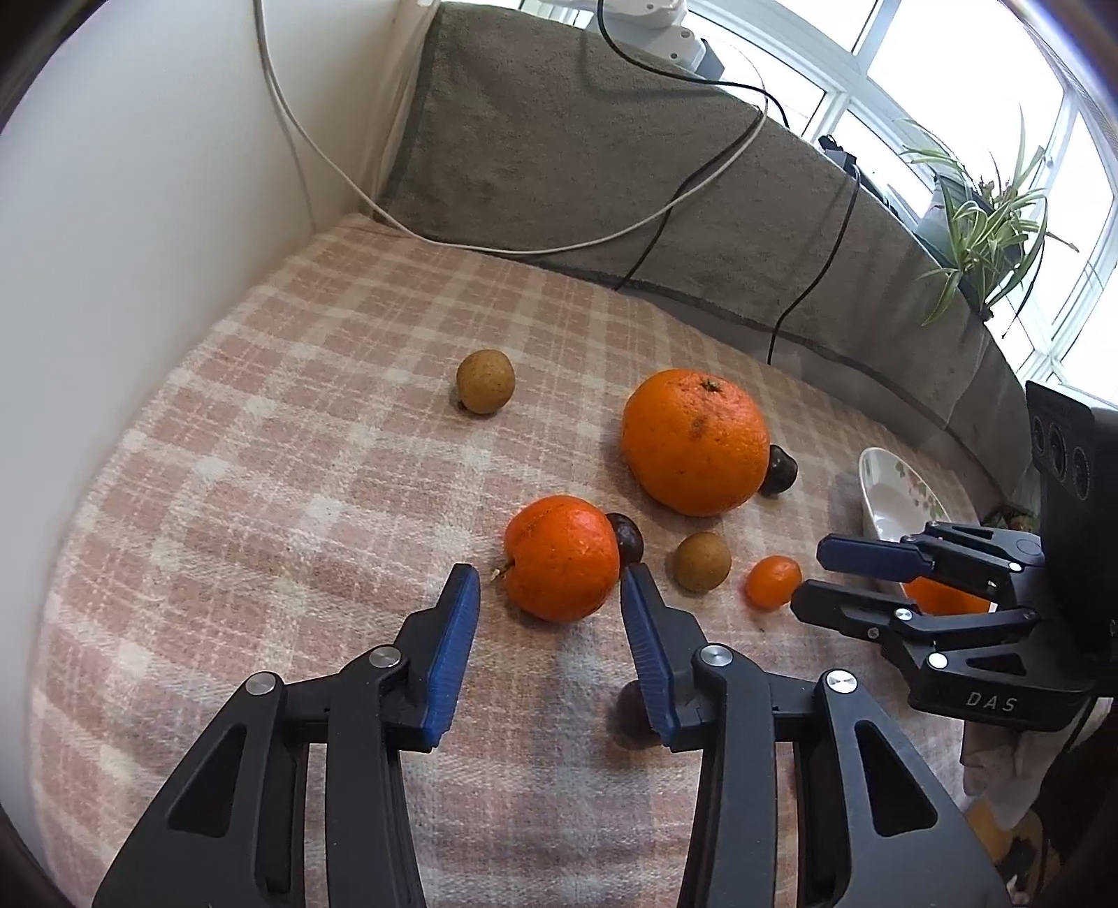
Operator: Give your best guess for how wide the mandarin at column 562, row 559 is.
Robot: About 3.5cm
